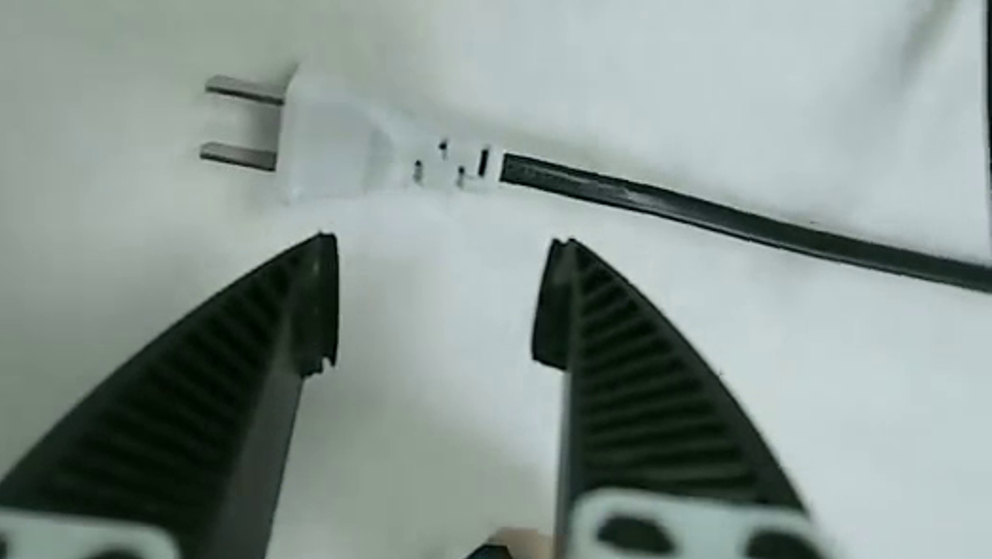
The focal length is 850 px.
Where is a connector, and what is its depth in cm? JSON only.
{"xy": [345, 143], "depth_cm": 15.2}
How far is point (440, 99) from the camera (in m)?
0.149
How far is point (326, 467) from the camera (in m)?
0.175
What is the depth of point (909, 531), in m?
0.172
